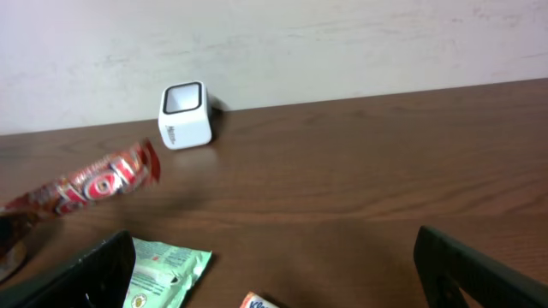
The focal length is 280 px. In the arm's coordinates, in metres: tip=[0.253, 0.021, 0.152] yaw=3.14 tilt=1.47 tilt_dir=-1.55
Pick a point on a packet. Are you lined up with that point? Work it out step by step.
Packet: pixel (169, 265)
Where the gripper would land if lowered vertically: below the picture
Error right in the picture ≈ -0.120 m
Error up in the picture ≈ 0.107 m
Picture right, in the arm's axes = (cos(yaw), sin(yaw)) = (cos(3.14), sin(3.14)) = (-1.000, 0.002)
Picture up, in the arm's axes = (-sin(yaw), cos(yaw)) = (-0.002, -1.000)
Move = error right × picture right + error up × picture up = -0.120 × (-1.000, 0.002) + 0.107 × (-0.002, -1.000) = (0.120, -0.107) m
Target = tip + move = (0.253, 0.021) + (0.120, -0.107) = (0.373, -0.086) m
Distance to move = √(0.120² + (-0.107)²) = 0.161 m
Lined up (within 0.02 m)? 0.161 ≥ 0.02, so no
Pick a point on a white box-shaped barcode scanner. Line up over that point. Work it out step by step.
White box-shaped barcode scanner: pixel (185, 108)
Where the gripper would land if lowered vertically: below the picture
Error right in the picture ≈ -0.172 m
Error up in the picture ≈ 0.402 m
Picture right, in the arm's axes = (cos(yaw), sin(yaw)) = (cos(3.14), sin(3.14)) = (-1.000, 0.002)
Picture up, in the arm's axes = (-sin(yaw), cos(yaw)) = (-0.002, -1.000)
Move = error right × picture right + error up × picture up = -0.172 × (-1.000, 0.002) + 0.402 × (-0.002, -1.000) = (0.171, -0.402) m
Target = tip + move = (0.253, 0.021) + (0.171, -0.402) = (0.424, -0.381) m
Distance to move = √(0.171² + (-0.402)²) = 0.437 m
Lined up to begin with (within 0.02 m)? 0.437 ≥ 0.02, so no
